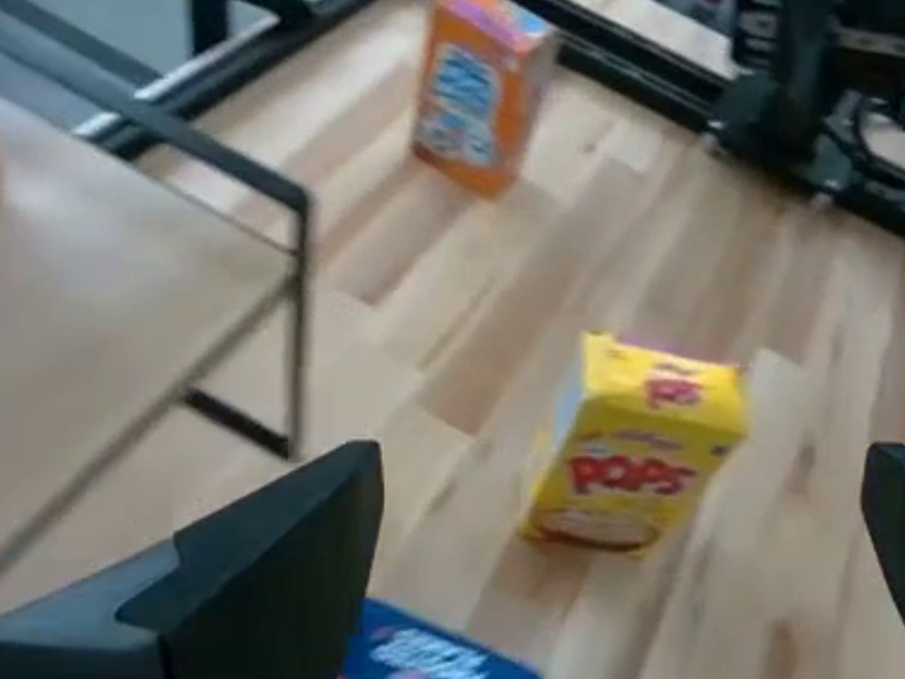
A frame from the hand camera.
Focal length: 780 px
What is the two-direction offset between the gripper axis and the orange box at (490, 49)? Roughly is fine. Left 5 centimetres, up 6 centimetres.
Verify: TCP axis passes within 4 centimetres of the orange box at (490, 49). No.
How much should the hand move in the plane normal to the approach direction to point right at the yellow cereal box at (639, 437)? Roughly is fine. Right 2 centimetres, down 10 centimetres.
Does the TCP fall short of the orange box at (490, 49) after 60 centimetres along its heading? No.
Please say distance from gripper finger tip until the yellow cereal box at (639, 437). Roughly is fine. Approximately 23 centimetres.
